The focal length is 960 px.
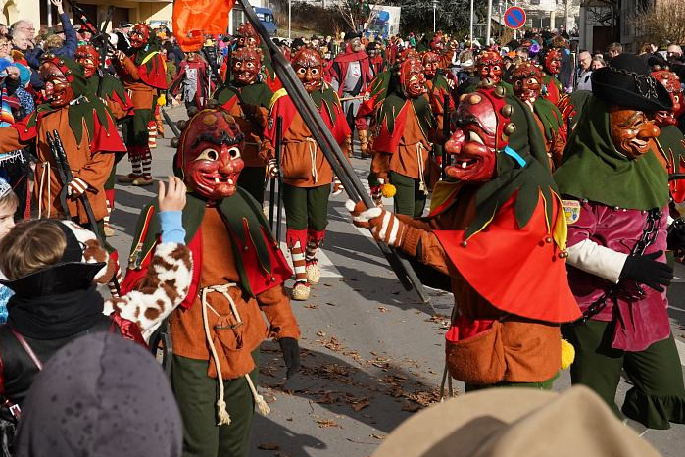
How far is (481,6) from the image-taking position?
182ft

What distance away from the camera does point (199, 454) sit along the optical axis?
4.01m

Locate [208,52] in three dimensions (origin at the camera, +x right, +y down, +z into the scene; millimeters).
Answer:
(-4307, -5642, 30454)

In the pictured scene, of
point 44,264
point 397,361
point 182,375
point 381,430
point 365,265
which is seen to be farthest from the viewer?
point 365,265

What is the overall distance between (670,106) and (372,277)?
538 centimetres

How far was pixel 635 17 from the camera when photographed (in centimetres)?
3373

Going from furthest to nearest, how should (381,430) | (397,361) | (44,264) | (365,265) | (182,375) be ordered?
(365,265)
(397,361)
(381,430)
(182,375)
(44,264)

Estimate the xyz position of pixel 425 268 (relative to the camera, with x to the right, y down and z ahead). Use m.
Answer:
(0.38, 0.18, 4.40)

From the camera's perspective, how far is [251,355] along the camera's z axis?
14.0 ft

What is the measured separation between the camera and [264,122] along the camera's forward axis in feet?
32.1

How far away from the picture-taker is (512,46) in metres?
23.7

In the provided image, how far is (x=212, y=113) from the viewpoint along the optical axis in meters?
4.27

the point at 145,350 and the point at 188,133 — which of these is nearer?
the point at 145,350

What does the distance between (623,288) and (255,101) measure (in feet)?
20.6

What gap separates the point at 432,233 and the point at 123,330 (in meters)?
1.33

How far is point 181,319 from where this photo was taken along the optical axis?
409cm

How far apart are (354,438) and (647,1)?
3133cm

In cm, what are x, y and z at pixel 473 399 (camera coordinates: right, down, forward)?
(25, 33, 184)

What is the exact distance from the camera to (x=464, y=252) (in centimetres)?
398

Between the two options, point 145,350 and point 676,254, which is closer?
point 145,350

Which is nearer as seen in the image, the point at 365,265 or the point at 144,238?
the point at 144,238

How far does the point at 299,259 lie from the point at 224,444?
4887mm

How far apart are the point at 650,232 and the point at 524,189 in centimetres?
103
